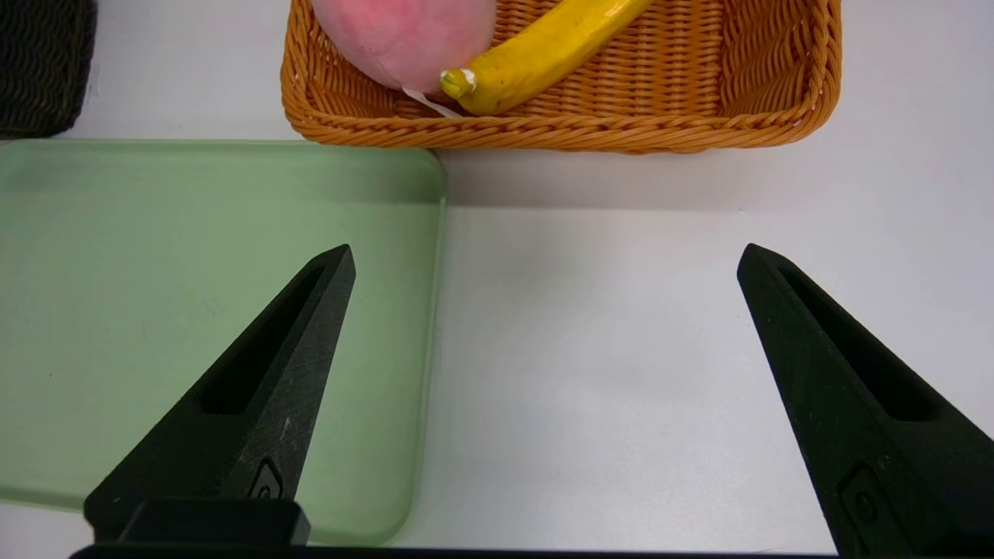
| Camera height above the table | 33.0 centimetres |
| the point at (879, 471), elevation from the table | 25.0 centimetres |
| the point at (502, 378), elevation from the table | 0.0 centimetres |
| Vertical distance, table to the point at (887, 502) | 25.1 centimetres |
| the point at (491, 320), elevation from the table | 0.0 centimetres |
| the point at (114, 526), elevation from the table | 27.6 centimetres |
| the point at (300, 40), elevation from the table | 8.9 centimetres |
